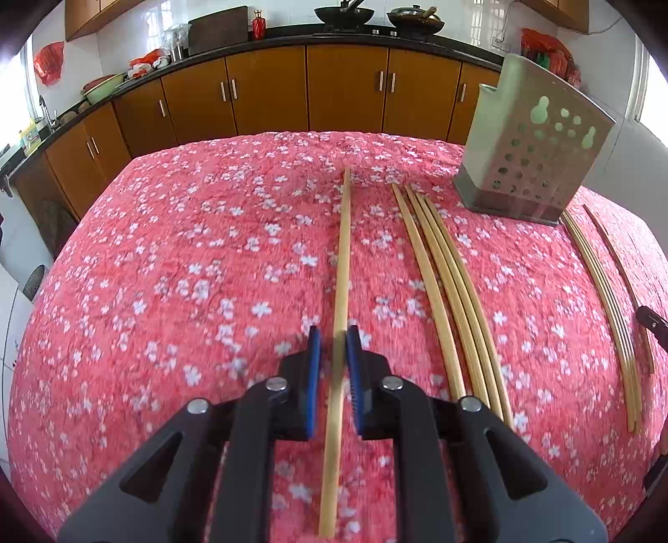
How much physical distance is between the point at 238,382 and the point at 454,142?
1529 mm

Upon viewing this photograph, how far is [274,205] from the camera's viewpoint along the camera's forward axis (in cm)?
19.6

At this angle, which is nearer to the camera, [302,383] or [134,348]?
[302,383]

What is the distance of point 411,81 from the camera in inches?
36.82

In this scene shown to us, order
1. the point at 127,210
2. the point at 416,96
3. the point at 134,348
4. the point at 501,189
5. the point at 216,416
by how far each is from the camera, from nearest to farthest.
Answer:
the point at 216,416 < the point at 134,348 < the point at 501,189 < the point at 127,210 < the point at 416,96

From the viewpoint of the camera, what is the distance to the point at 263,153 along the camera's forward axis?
9.78 inches

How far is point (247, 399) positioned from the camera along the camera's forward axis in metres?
0.07

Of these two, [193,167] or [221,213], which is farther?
[193,167]

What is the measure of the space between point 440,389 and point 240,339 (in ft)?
0.35

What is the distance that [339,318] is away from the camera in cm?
13.2

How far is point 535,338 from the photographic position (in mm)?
124

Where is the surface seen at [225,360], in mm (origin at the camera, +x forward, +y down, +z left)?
(120, 46, 56)

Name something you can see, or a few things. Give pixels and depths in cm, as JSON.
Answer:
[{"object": "single bamboo chopstick", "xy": [341, 267], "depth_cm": 15.5}, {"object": "grey perforated utensil holder", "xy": [530, 153], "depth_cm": 14.2}]

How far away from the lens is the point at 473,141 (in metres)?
0.18

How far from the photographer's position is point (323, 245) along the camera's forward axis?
0.17 metres

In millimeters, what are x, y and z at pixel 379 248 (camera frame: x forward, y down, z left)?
(168, -16, -31)

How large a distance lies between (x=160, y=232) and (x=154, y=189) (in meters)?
0.09

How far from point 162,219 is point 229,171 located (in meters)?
0.08
